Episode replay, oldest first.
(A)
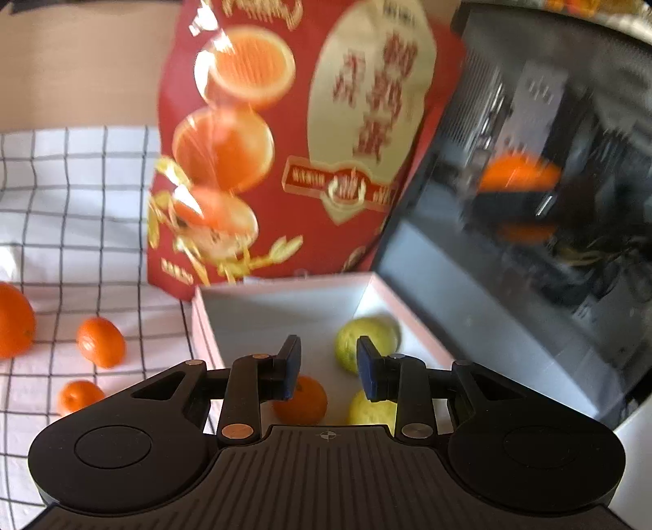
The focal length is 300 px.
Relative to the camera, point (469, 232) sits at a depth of 352 millimeters.
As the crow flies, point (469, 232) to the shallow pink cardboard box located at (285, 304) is 241 millimeters.
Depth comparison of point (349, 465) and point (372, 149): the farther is point (372, 149).
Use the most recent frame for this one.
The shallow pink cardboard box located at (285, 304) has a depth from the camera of 291 millimeters.
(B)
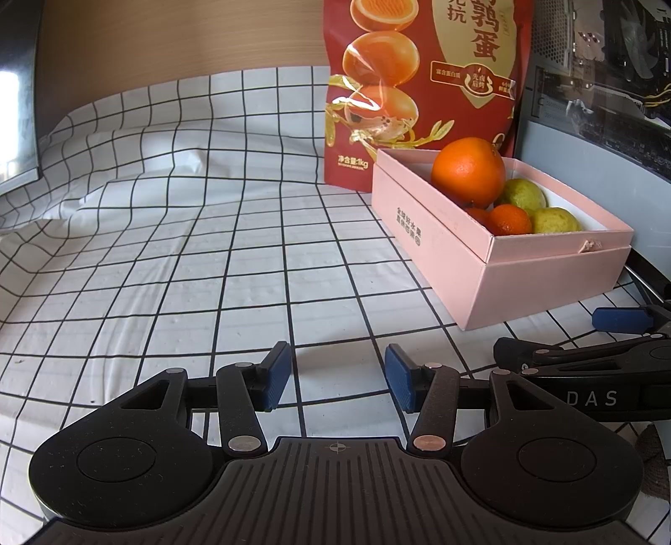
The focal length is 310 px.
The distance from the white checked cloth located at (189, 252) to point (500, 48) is 414 millimeters.
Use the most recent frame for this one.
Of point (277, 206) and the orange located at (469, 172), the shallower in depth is the orange located at (469, 172).
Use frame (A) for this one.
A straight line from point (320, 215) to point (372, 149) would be 76 millimeters long.
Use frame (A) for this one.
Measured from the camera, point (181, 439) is 54 millimeters away.
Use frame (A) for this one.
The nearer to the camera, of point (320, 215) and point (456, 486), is point (456, 486).
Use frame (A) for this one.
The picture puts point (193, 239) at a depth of 262 millimeters.
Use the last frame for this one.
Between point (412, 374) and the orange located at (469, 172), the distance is 209 millimeters.
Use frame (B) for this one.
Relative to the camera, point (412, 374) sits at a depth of 106 millimeters.
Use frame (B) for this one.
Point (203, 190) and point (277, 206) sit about 96 millimeters from each other.
